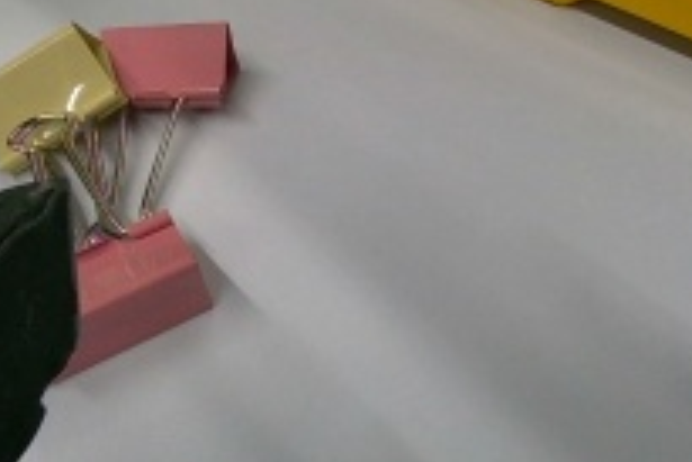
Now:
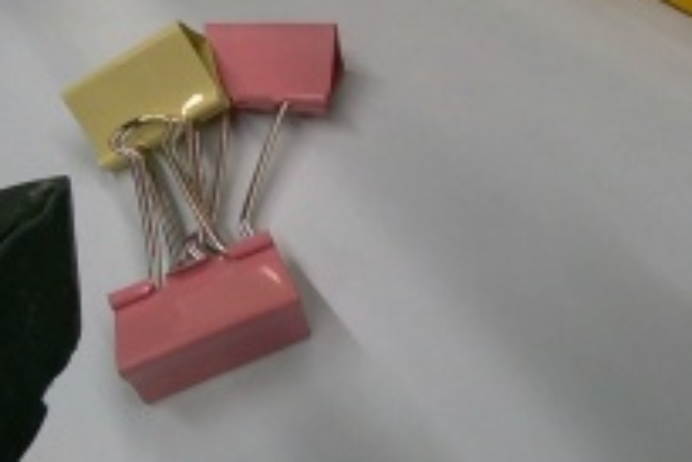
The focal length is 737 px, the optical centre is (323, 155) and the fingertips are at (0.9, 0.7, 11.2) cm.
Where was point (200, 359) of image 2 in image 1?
[103, 334]
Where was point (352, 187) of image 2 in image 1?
[252, 173]
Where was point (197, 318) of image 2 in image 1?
[98, 297]
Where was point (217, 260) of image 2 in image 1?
[116, 243]
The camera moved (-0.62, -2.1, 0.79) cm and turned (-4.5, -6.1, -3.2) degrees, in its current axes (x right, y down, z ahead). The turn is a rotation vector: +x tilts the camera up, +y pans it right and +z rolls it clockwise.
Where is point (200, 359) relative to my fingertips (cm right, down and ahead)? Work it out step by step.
In image 1: (103, 334)
Lens distortion: small
Without the rotation = (103, 334) rotated by (4.5, 6.1, 3.2) degrees = (181, 260)
Disparity in y = 260 - 359 = -99 px
Pixels from centre = 260 - 155 = 105 px
Depth = (focal length * move down - pixels from centre * move ahead) / disparity = (737 * (-2.1) - 105 * 0.79) / (-99) = (-1547.7 - 82.95) / (-99) = -1630.65 / (-99) = 16.5 cm
Right of the camera = (x - centre x) * depth / focal length = (200 - 323) * 16.5 / 737 = -2.8 cm
Down from the camera = (y - centre y) * depth / focal length = (359 - 155) * 16.5 / 737 = 4.6 cm
From the fingertips = (right, down, depth) - fingertips = (-2.8, 4.6, 16.5) - (0.9, 0.7, 11.2) = (-3.7, 3.9, 5.3) cm
If I closed now, would that point be between the fingertips? no
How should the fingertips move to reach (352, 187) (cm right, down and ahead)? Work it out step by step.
In image 1: (252, 173)
Lens distortion: small
Without the rotation = (252, 173) rotated by (4.5, 6.1, 3.2) degrees = (331, 113)
Disparity in y = 113 - 187 = -74 px
Pixels from centre = 113 - 155 = -42 px
Depth = (focal length * move down - pixels from centre * move ahead) / disparity = (737 * (-2.1) - (-42) * 0.79) / (-74) = (-1547.7 - (-33.18)) / (-74) = -1514.52 / (-74) = 20.5 cm
Right of the camera = (x - centre x) * depth / focal length = (352 - 323) * 20.5 / 737 = 0.8 cm
Down from the camera = (y - centre y) * depth / focal length = (187 - 155) * 20.5 / 737 = 0.9 cm
From the fingertips = (right, down, depth) - fingertips = (0.8, 0.9, 20.5) - (0.9, 0.7, 11.2) = (-0.1, 0.2, 9.3) cm
If I closed now, would that point be between the fingertips? no
